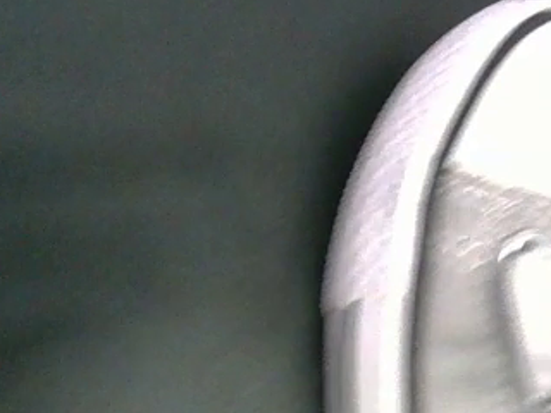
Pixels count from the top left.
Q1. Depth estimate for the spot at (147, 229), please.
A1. 6 in

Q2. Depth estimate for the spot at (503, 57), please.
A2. 6 in

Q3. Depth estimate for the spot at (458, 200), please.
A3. 6 in

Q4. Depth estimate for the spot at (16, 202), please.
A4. 5 in

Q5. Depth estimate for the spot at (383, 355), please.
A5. 6 in

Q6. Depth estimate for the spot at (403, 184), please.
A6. 6 in

